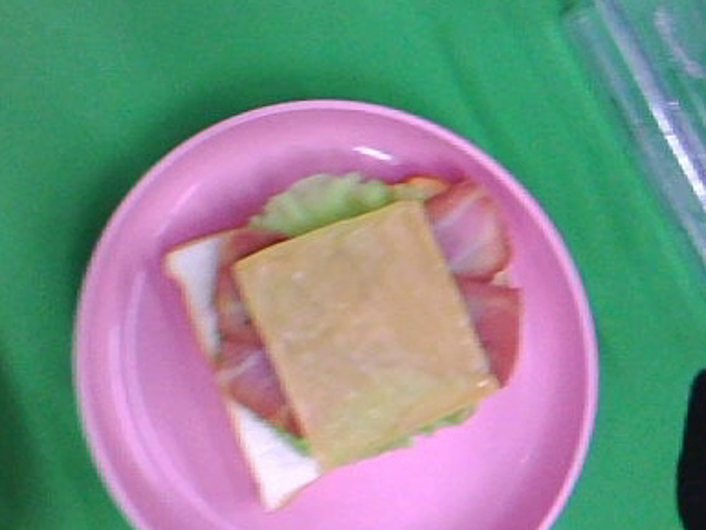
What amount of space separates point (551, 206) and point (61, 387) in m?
0.228

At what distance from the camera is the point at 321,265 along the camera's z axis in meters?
0.359

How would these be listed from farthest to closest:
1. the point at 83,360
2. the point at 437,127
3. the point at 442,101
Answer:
the point at 442,101 > the point at 437,127 > the point at 83,360

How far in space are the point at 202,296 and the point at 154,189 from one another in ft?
0.151

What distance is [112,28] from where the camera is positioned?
0.379 meters

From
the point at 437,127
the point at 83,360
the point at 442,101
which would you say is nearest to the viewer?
the point at 83,360

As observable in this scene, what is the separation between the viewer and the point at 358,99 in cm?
40.2

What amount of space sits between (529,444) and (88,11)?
26.3 centimetres

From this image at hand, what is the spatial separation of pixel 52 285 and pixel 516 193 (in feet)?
0.641

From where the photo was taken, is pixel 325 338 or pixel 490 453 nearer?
pixel 325 338

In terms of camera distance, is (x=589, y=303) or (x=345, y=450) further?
(x=589, y=303)

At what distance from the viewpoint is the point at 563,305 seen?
1.279ft

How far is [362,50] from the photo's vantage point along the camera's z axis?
404 millimetres

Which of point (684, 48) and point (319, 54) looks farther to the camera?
point (684, 48)

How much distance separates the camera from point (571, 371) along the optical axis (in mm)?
390

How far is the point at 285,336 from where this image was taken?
1.163ft

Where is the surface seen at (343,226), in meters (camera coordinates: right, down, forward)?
(-0.004, -0.016, 0.365)

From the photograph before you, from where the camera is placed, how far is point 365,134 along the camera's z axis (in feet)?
1.261

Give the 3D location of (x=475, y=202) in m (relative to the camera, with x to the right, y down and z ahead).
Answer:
(0.051, -0.026, 0.376)

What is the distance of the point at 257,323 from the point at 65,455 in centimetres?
9.5

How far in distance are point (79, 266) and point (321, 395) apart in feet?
0.370

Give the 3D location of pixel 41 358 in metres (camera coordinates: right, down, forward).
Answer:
(-0.126, 0.038, 0.365)

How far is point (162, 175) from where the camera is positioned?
351 mm
